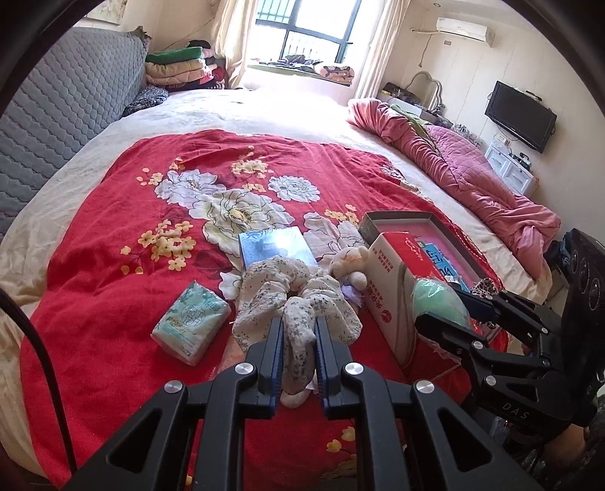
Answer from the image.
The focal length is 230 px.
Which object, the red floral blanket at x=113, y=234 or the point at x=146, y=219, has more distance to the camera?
The point at x=146, y=219.

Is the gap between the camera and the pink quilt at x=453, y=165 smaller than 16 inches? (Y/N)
N.

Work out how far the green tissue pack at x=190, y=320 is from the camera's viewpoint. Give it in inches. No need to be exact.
Roughly 8 inches.

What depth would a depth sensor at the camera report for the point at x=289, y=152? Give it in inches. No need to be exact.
Roughly 23 inches.

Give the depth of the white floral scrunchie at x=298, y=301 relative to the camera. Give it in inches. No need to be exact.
Roughly 5 inches.

